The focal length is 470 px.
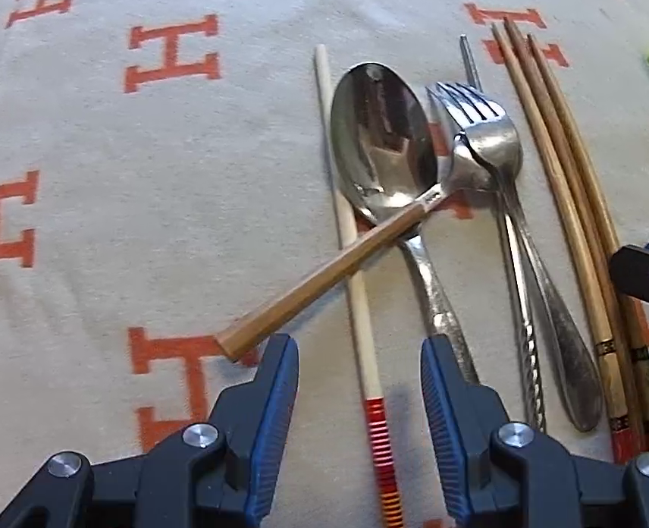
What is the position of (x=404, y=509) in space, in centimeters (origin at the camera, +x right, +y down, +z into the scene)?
(2.5, 8.2, 13.9)

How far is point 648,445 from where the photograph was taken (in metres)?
0.141

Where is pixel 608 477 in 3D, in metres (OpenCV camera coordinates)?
(0.052, 0.042, 0.070)

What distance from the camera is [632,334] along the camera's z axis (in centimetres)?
15.4

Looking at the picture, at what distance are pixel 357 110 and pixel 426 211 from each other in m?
0.044

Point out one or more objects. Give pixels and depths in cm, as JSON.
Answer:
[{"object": "fork", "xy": [471, 107], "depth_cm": 17.3}, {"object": "wooden-handled small spoon", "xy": [327, 278], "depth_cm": 14.9}, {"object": "H-patterned cloth", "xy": [85, 214], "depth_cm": 16.8}, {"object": "large metal spoon", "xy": [385, 144], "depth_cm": 16.0}]

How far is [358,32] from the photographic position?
0.658ft

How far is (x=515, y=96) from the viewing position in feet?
0.632

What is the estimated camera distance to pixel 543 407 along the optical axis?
0.487 feet

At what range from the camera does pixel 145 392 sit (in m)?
0.149

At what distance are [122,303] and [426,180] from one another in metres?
0.119

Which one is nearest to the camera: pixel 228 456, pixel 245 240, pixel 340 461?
pixel 228 456

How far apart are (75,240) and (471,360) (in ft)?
0.505

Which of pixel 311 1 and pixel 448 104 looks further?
pixel 311 1

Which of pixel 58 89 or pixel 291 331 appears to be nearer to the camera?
pixel 291 331

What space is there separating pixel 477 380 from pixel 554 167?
0.096 meters

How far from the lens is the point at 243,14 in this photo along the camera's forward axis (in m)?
0.202

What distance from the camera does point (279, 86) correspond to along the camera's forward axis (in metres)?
0.189
